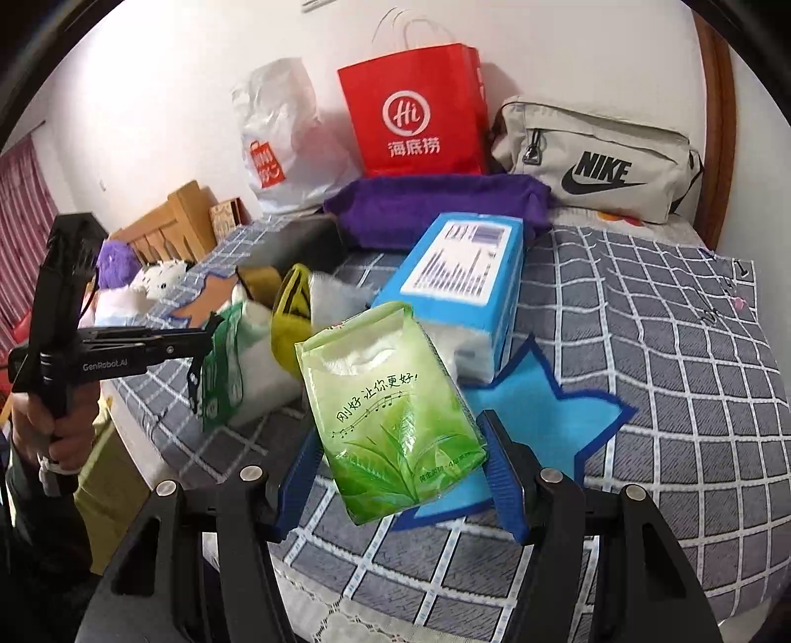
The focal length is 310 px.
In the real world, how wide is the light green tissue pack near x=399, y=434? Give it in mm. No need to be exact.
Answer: Around 48 mm
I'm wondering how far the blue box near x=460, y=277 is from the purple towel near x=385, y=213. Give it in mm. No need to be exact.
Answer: Around 301 mm
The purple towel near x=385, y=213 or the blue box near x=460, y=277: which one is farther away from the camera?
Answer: The purple towel
